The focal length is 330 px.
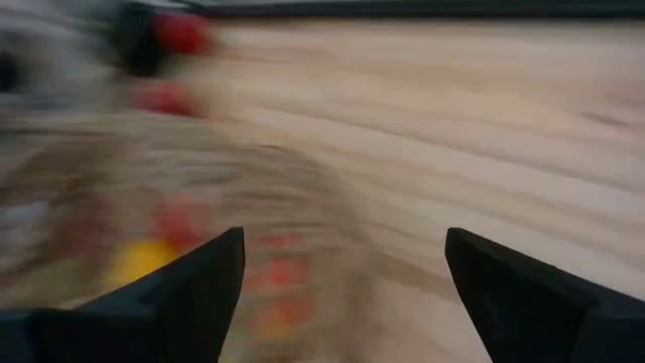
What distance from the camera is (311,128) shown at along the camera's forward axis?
394 mm

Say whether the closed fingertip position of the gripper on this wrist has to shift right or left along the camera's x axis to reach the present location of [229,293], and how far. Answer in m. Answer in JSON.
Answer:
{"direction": "left", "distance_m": 0.035}

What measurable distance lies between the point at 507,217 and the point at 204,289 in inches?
10.67

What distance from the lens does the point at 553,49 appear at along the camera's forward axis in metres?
0.287

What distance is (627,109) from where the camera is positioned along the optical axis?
0.251 meters

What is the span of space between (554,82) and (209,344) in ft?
1.089

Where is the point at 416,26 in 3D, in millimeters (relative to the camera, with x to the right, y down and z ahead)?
(107, -174, 360)

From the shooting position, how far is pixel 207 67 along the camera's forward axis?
20.77 inches

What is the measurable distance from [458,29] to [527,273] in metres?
0.333

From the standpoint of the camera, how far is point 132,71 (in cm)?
54.8

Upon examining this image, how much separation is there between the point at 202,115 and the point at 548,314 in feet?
1.672

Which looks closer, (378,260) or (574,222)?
(574,222)

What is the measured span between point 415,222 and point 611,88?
189 mm

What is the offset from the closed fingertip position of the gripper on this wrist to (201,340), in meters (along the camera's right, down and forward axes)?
(-0.037, 0.016, -0.037)

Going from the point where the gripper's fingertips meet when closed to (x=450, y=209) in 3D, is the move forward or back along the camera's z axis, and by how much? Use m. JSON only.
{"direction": "forward", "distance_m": 0.187}

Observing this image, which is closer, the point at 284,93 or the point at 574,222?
the point at 574,222

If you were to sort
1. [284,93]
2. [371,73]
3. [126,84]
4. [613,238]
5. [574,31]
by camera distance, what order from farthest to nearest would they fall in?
[126,84]
[284,93]
[371,73]
[574,31]
[613,238]

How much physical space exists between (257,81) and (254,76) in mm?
12

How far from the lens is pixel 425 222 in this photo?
0.303 meters

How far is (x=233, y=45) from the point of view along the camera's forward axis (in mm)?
508

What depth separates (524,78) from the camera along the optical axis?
0.293 m

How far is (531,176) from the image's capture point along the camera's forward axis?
0.890 ft

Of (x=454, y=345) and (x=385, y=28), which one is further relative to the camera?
(x=385, y=28)

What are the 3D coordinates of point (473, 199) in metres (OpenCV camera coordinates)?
(0.136, 0.013, 0.289)

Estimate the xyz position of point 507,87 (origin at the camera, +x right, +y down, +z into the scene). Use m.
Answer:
(0.172, -0.089, 0.298)

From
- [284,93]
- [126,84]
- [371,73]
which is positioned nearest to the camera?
[371,73]

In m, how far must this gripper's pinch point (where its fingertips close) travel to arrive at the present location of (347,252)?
0.224
